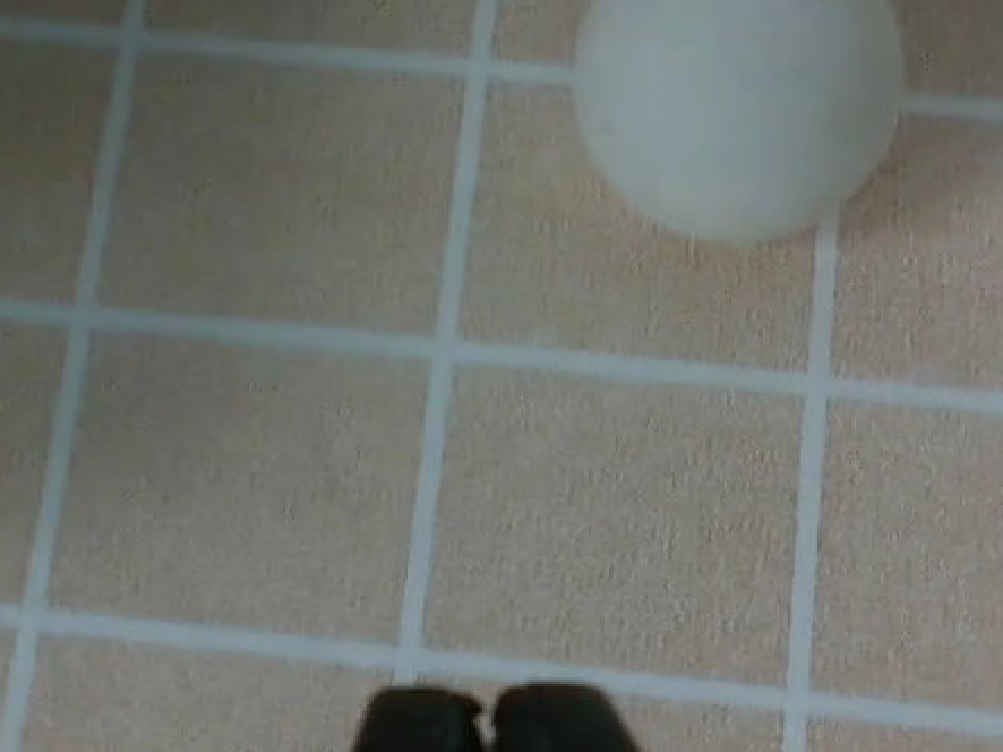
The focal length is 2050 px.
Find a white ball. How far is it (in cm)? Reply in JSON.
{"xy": [741, 62], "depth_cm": 23.6}
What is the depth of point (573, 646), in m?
0.255
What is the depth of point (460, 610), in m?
0.257
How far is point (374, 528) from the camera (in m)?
0.261
